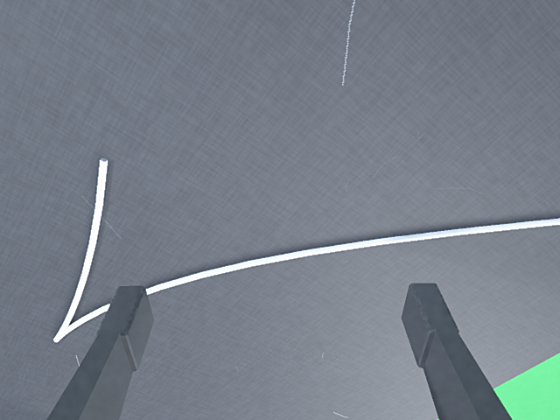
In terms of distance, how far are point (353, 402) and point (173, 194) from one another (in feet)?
0.757

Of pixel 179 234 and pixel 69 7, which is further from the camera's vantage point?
pixel 179 234

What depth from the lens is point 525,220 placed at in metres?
0.218

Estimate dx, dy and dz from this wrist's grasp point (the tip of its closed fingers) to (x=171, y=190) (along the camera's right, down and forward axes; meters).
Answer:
(-0.055, -0.042, 0.070)

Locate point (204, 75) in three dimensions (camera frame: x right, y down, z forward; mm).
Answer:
(-33, -58, 171)

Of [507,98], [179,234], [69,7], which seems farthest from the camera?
[179,234]

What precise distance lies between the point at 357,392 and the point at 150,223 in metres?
0.212

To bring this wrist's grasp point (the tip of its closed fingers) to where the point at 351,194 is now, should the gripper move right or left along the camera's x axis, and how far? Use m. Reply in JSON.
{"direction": "right", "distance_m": 0.038}

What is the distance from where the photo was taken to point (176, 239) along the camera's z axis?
8.74 inches

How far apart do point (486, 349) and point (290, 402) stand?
0.503ft

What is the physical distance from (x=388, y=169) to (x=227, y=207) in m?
0.086

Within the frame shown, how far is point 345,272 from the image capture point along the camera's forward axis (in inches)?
9.39

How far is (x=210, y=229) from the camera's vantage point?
218mm

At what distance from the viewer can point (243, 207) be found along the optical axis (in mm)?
211

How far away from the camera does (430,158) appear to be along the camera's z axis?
0.196m

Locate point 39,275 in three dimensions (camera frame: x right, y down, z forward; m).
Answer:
(-0.143, 0.039, 0.236)

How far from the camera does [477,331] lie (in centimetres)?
27.1

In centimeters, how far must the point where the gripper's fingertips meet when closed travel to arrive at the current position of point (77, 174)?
12.8

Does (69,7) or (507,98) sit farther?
(507,98)

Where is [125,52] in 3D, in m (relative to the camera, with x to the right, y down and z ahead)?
(-0.065, -0.066, 0.165)

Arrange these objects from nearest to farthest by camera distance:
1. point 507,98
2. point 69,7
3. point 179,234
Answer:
point 69,7 → point 507,98 → point 179,234

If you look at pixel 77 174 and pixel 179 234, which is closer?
pixel 77 174

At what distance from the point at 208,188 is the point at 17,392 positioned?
0.803 ft

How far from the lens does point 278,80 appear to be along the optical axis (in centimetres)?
17.3

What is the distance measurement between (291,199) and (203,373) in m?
0.165

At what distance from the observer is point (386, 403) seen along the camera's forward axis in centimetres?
32.2
